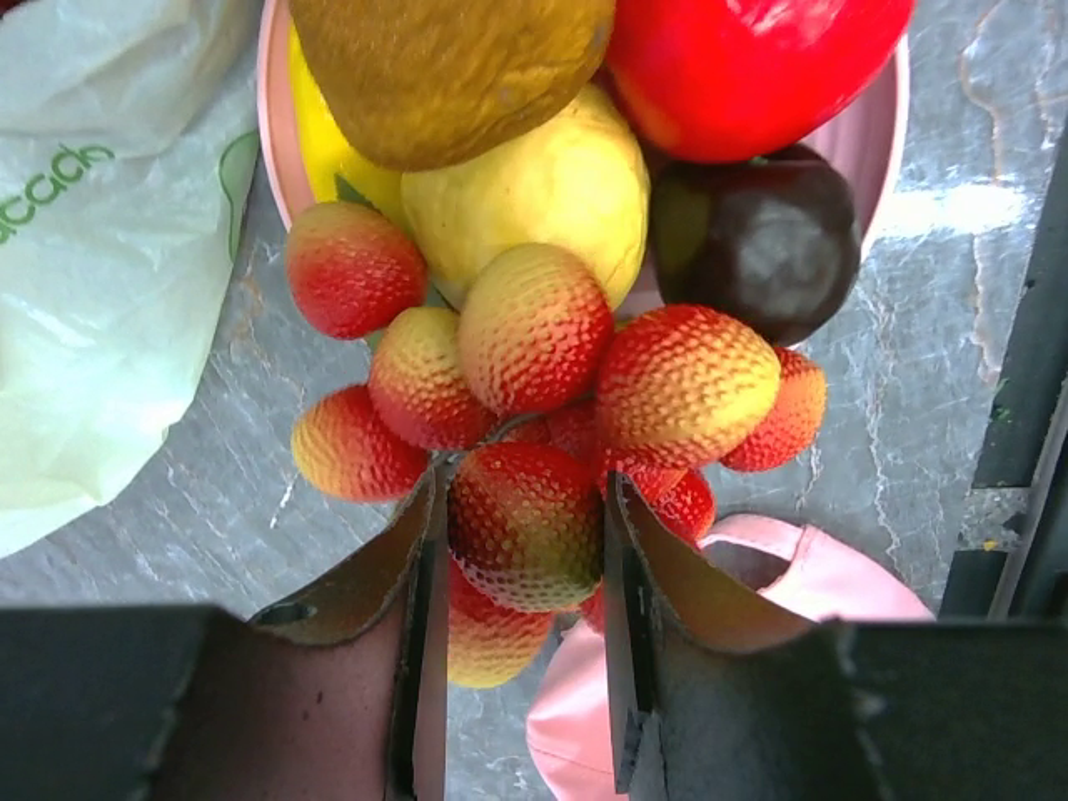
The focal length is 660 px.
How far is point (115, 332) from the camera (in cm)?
23.2
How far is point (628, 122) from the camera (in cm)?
17.3
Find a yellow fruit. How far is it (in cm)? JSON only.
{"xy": [564, 184], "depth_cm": 16.2}
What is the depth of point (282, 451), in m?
0.316
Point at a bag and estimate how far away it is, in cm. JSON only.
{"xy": [130, 146], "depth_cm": 20.2}
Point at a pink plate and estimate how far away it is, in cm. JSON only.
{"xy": [861, 141], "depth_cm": 19.6}
